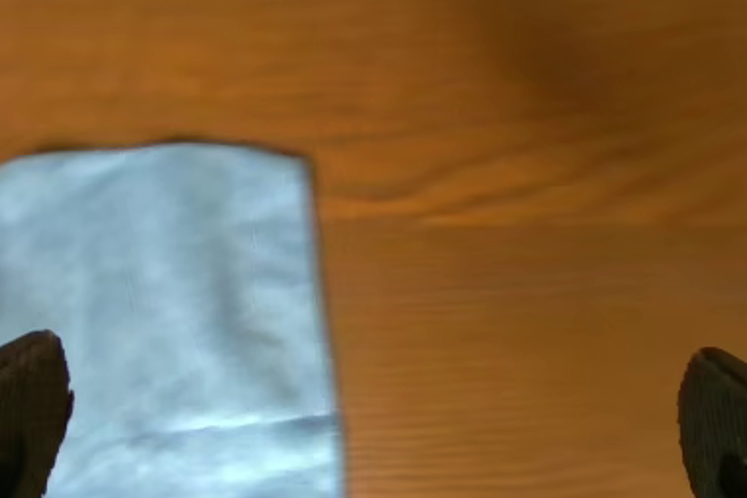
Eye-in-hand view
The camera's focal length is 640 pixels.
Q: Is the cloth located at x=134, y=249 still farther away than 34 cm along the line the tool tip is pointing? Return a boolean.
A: False
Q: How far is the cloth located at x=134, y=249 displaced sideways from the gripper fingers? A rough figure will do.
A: 13 cm left
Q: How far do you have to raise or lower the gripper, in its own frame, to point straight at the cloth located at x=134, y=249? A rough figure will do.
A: 12 cm down
